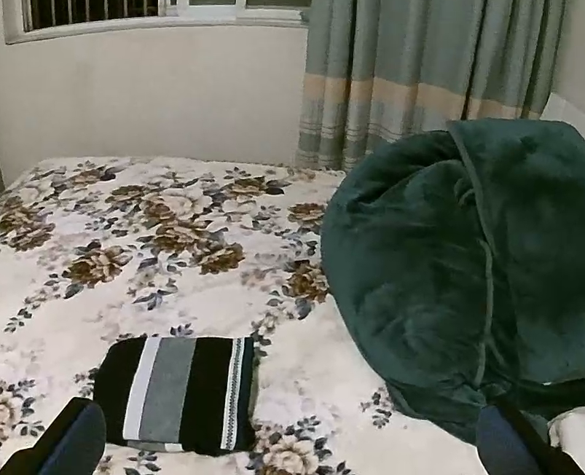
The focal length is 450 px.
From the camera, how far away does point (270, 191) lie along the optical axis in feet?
4.391

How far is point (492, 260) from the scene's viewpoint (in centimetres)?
84.2

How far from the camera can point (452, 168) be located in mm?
955

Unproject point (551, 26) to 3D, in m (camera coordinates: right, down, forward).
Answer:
(0.895, -0.750, 1.241)

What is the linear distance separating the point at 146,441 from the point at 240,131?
49.75 inches

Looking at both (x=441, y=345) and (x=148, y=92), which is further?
(x=148, y=92)

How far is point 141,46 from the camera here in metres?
1.514

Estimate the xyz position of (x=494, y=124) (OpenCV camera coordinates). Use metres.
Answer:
(0.497, -0.285, 1.005)

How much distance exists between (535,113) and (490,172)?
71.6cm

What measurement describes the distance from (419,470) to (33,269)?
0.987 metres

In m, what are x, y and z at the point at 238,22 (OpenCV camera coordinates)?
(-0.191, -0.774, 1.466)

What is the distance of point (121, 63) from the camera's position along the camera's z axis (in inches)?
60.95

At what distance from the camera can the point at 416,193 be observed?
0.934 metres

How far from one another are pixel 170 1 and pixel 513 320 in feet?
5.277

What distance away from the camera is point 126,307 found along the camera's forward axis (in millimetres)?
918

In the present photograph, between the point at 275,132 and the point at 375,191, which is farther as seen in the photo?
the point at 275,132

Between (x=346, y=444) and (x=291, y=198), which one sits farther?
(x=291, y=198)

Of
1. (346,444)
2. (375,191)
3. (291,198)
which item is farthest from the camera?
(291,198)

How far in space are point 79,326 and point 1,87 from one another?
1.422 metres

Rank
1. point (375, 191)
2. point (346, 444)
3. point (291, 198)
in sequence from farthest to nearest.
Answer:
point (291, 198) → point (375, 191) → point (346, 444)

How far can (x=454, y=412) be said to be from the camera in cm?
73.1

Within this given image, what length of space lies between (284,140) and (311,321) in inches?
36.27

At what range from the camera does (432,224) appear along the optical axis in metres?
0.896
